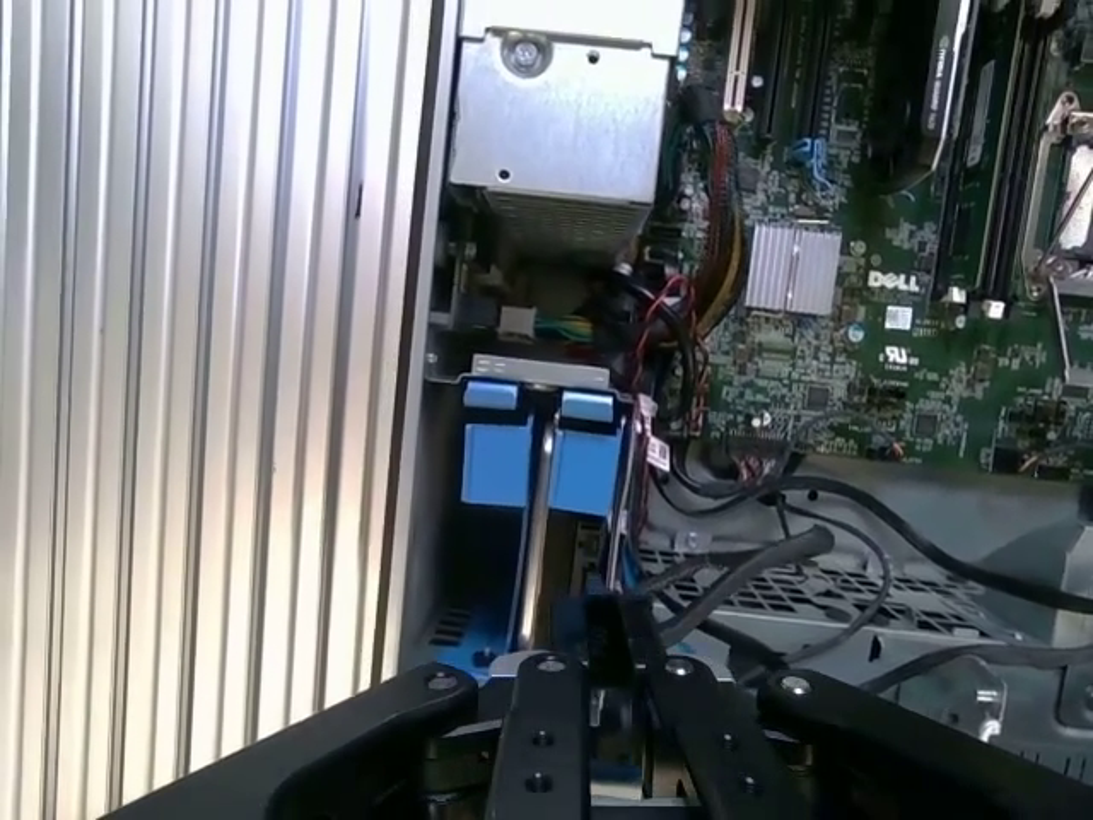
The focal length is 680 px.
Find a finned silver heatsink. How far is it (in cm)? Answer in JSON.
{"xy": [794, 255], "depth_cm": 33.8}
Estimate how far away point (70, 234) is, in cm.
36.6
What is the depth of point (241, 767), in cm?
7.9
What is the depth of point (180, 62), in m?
0.358
